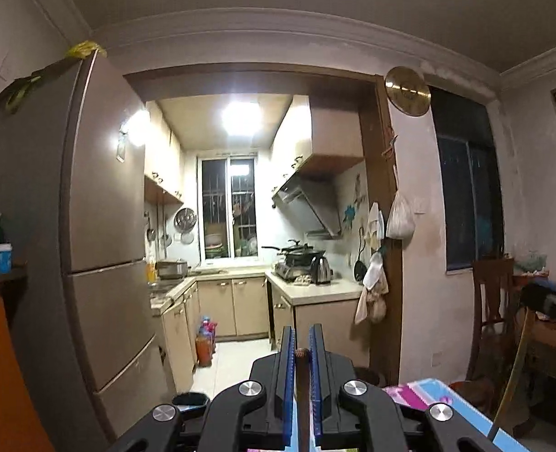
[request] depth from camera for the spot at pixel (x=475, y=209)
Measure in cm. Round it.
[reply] 171 cm
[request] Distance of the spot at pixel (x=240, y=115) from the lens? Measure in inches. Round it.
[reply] 101 in
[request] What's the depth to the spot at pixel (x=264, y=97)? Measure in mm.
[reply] 2225 mm
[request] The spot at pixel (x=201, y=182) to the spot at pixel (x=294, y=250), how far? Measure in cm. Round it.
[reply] 176 cm
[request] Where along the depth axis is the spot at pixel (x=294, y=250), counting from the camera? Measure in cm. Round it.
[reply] 245 cm
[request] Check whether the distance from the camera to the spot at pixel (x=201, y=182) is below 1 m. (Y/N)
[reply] N
